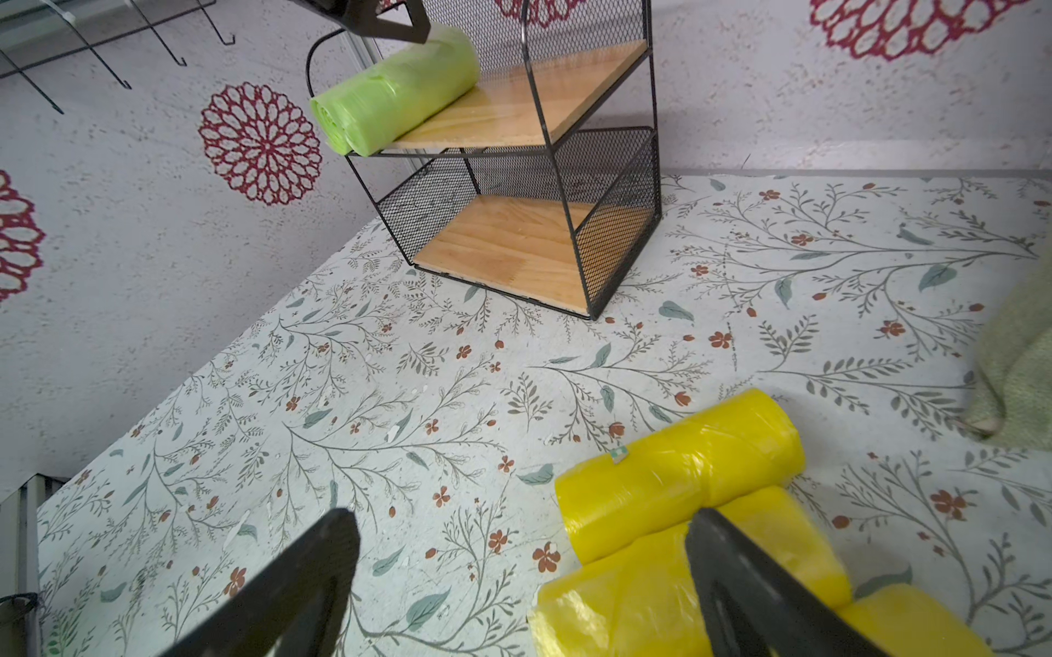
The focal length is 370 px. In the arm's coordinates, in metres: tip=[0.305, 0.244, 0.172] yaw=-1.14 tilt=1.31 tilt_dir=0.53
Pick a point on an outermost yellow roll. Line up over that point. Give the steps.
Outermost yellow roll: at (732, 450)
Going straight down, the gripper lands at: (603, 625)
Offset right in the image: about 0.080 m
Offset up in the image: about 0.069 m
Image right, in the arm's axes = (cos(yaw), sin(yaw)) = (cos(-1.14), sin(-1.14)) = (0.418, -0.909)
Image up, in the arm's axes = (-sin(yaw), cos(yaw)) = (0.909, 0.418)
Move = offset right * image right + offset up * image up = 0.080 * (0.418, -0.909) + 0.069 * (0.909, 0.418) = (0.096, -0.044) m
Target = tip + move = (0.305, 0.244) + (0.096, -0.044) = (0.401, 0.200) m
Distance to move = sqrt(0.096^2 + (-0.044)^2) = 0.106 m
Lined up before the move (within 0.02 m)? 0.106 >= 0.02, so no
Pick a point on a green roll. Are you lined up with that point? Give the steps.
Green roll: at (389, 99)
Going straight down, the gripper lands at: (603, 625)
Offset right in the image: about -0.112 m
Offset up in the image: about 0.334 m
Image right, in the arm's axes = (cos(yaw), sin(yaw)) = (cos(-1.14), sin(-1.14)) = (0.418, -0.909)
Image up, in the arm's axes = (-sin(yaw), cos(yaw)) = (0.909, 0.418)
Move = offset right * image right + offset up * image up = -0.112 * (0.418, -0.909) + 0.334 * (0.909, 0.418) = (0.257, 0.241) m
Target = tip + move = (0.305, 0.244) + (0.257, 0.241) = (0.562, 0.485) m
Distance to move = sqrt(0.257^2 + 0.241^2) = 0.352 m
Lined up (within 0.02 m)? 0.352 >= 0.02, so no
